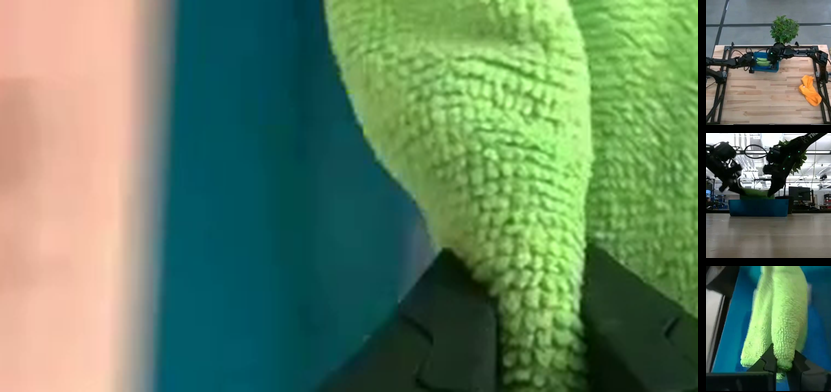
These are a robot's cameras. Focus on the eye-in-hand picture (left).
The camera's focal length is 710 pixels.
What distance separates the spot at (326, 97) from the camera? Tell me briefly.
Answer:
Roughly 201 millimeters.
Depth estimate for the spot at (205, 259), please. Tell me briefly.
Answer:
Approximately 202 millimeters.
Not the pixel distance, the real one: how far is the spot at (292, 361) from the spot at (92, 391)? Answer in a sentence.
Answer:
They're about 52 millimeters apart.
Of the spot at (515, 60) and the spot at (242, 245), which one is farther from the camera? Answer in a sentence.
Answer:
I think the spot at (242, 245).
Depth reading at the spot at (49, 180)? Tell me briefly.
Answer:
210 millimeters or so.
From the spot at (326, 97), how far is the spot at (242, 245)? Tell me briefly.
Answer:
Just about 46 millimeters.
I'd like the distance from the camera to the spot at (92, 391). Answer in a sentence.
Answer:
It's 203 millimeters away.
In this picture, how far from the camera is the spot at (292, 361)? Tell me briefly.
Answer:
Depth: 195 millimeters.
